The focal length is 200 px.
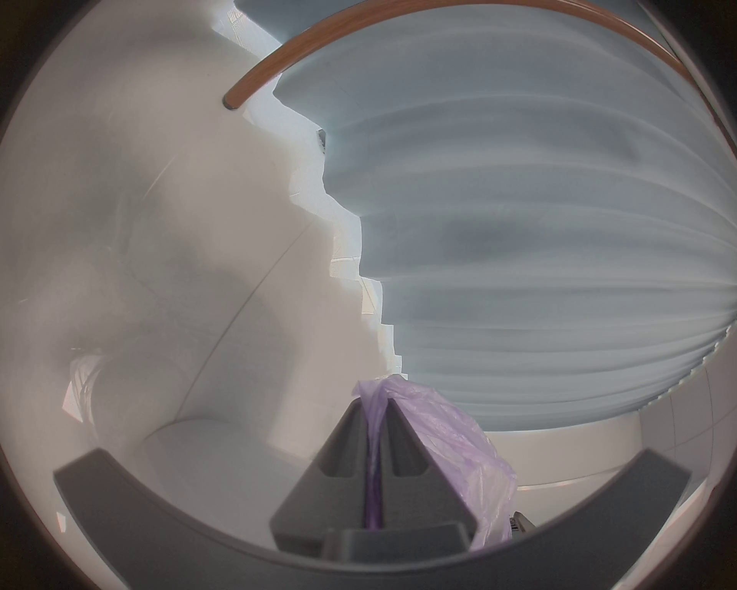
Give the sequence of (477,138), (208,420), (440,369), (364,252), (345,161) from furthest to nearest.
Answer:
(440,369), (364,252), (345,161), (477,138), (208,420)

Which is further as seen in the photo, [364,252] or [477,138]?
[364,252]

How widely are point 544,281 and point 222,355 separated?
0.674 meters

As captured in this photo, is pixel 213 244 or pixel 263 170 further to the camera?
pixel 263 170

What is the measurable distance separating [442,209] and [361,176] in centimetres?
17.7

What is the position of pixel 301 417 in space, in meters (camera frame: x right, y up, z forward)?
(-0.121, -0.219, 0.312)

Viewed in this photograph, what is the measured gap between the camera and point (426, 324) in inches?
21.77

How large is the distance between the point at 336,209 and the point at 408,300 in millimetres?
316

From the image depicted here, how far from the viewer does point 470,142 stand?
0.204 m

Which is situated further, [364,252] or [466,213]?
[364,252]

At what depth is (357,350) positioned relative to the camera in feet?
1.704

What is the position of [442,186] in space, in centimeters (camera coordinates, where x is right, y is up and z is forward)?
(12.7, 18.8, 30.5)

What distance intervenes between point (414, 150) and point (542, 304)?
0.495 metres

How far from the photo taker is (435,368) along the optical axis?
0.768 meters

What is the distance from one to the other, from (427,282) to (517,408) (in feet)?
3.421

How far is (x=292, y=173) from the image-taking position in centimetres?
28.6

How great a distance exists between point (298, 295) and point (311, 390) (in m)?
0.179

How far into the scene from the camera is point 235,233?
8.00 inches

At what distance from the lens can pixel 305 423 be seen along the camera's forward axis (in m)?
0.320

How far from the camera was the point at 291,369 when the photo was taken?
29.8 cm

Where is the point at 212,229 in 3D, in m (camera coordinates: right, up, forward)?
(-0.168, 0.072, 0.175)

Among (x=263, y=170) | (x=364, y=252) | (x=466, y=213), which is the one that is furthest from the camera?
(x=364, y=252)

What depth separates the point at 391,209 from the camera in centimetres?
39.3
